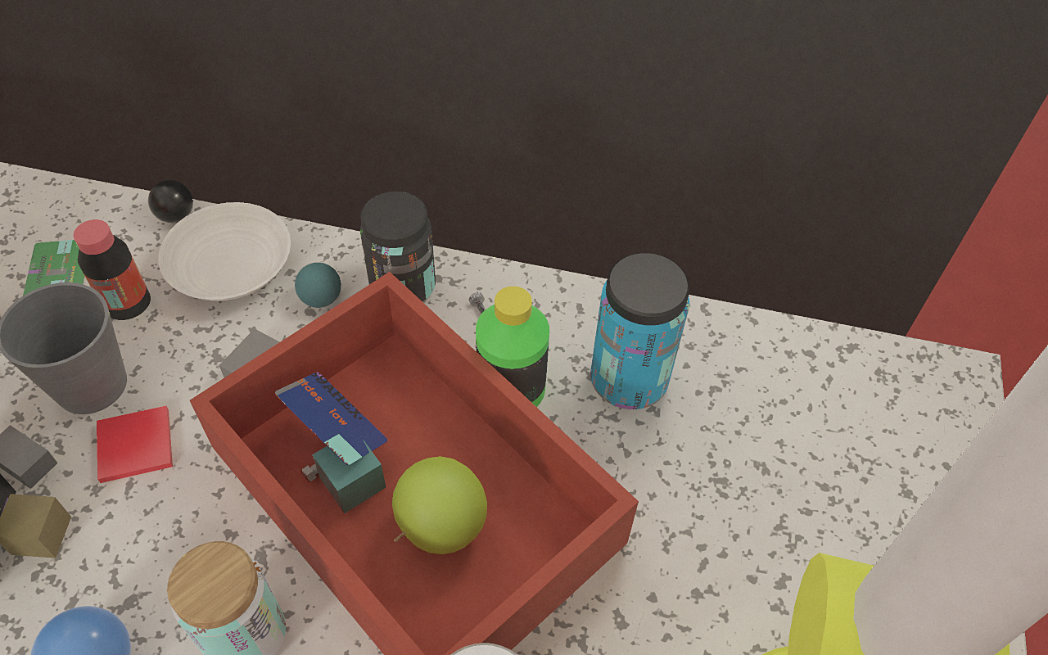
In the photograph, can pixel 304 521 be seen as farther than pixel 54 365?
No

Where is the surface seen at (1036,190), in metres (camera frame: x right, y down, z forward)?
(1.068, -0.286, 1.954)

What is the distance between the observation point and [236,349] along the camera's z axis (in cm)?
83.6

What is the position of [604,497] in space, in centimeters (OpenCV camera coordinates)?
(6.1, 12.9, 71.4)

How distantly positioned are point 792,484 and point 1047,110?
5.707 ft

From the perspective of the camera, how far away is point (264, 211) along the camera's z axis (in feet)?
3.058

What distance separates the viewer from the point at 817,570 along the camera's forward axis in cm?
52.4

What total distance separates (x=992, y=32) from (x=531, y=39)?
1.486ft

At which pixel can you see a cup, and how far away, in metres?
(60,336), 0.821 metres

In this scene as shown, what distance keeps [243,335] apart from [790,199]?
63.8cm

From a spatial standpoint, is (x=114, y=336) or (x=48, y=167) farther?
(x=48, y=167)

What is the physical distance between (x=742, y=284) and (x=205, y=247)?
0.678 m

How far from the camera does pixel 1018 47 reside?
0.890 meters

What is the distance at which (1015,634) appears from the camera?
1.350 ft

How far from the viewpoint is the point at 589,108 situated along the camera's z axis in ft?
3.494

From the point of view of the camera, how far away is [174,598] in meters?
0.611

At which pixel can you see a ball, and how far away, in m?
(318,285), 0.863 m

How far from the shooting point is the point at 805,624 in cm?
52.6

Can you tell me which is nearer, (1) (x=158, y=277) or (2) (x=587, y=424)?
(2) (x=587, y=424)
